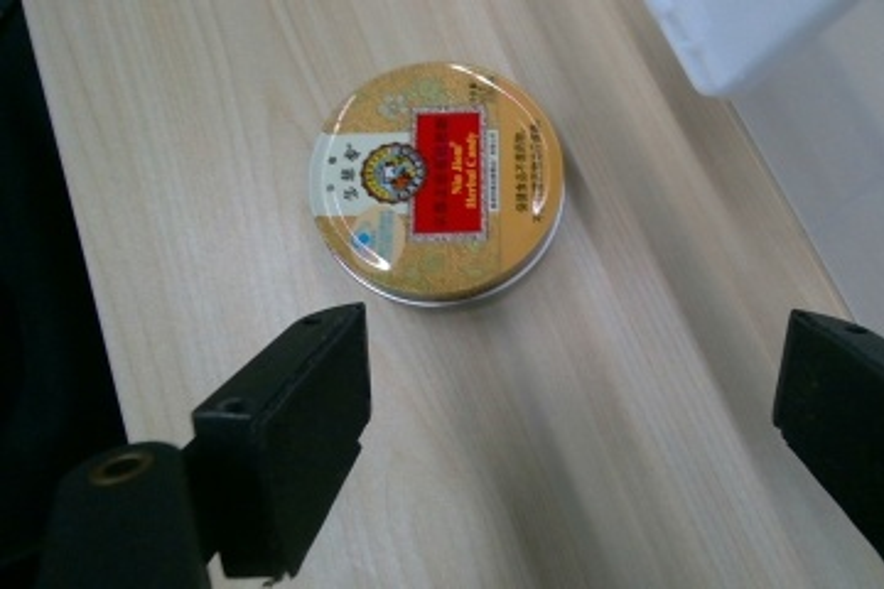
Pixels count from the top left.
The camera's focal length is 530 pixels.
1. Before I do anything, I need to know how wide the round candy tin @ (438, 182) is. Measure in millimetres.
68
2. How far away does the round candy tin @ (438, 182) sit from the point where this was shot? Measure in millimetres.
146
